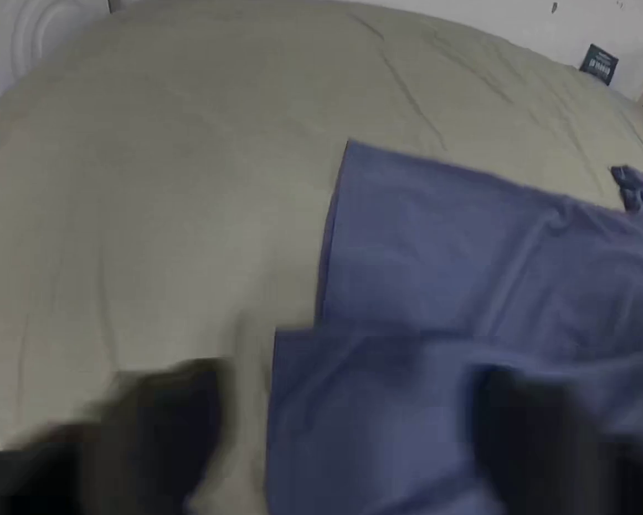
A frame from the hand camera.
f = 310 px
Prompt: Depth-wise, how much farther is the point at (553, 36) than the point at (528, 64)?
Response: Roughly 4.8 inches

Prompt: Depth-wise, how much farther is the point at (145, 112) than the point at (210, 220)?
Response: Roughly 3.0 inches

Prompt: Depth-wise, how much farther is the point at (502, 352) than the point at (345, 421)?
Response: Roughly 1.2 inches

